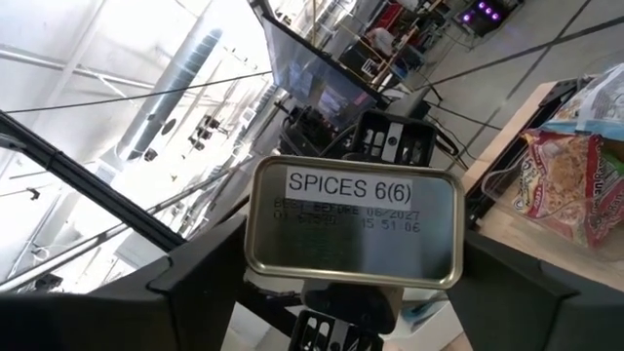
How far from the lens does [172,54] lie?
3.624 m

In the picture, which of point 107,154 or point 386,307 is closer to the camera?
point 386,307

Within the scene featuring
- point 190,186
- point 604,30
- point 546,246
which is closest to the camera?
point 546,246

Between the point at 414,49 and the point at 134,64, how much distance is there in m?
4.206

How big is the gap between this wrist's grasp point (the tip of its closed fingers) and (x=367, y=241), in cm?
2.6

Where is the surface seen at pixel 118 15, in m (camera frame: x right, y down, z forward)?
(-1.634, -1.374, 2.652)

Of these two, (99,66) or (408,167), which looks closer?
(408,167)

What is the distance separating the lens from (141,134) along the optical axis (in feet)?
11.177

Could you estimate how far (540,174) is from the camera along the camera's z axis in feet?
1.271

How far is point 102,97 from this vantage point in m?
3.040

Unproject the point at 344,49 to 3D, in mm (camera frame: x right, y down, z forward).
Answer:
(503, -1992, 4896)

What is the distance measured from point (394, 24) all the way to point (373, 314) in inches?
222.72

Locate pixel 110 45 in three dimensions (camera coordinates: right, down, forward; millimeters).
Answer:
(-1764, -1162, 2752)

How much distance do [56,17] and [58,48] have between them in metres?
0.238

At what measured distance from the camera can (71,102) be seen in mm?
2714

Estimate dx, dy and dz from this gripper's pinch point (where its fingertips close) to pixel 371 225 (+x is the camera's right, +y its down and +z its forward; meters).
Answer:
(0.005, -0.006, -0.026)

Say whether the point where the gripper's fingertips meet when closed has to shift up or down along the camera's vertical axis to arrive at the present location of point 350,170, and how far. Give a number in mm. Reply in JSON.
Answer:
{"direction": "up", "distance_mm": 21}

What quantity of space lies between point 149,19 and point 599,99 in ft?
11.589

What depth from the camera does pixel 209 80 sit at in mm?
4063

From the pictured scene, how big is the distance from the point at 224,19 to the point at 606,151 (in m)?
3.887

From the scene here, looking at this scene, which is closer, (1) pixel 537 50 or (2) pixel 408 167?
(2) pixel 408 167

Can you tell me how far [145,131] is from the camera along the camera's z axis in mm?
3427

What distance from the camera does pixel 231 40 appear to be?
152.89 inches

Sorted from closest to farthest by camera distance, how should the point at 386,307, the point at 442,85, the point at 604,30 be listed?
the point at 386,307 → the point at 604,30 → the point at 442,85

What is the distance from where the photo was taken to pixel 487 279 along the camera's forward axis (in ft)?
0.251

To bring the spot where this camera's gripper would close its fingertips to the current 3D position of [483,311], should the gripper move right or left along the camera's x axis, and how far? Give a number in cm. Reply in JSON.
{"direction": "right", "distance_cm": 3.2}

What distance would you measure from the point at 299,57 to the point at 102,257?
3.860 meters
